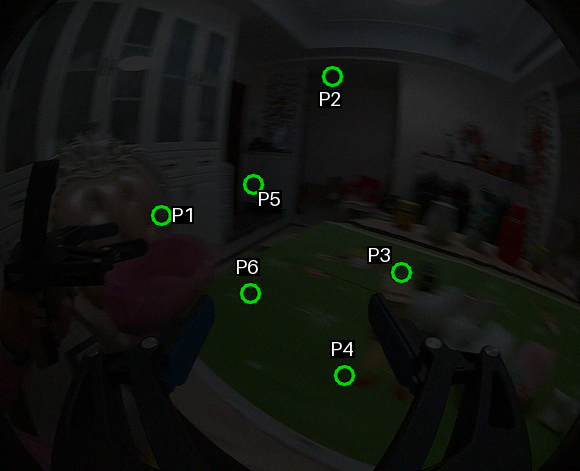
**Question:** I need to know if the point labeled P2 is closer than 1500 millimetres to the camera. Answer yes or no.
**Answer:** No.

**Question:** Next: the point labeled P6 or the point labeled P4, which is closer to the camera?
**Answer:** The point labeled P4.

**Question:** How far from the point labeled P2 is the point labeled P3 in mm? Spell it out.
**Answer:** Three thousand eight hundred seven millimetres.

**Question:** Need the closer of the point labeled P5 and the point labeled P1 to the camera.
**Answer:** The point labeled P1.

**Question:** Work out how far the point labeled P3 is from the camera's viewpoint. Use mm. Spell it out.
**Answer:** Four hundred eighty-six millimetres.

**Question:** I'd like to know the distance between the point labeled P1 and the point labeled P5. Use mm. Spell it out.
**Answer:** Two thousand nine hundred fifty-seven millimetres.

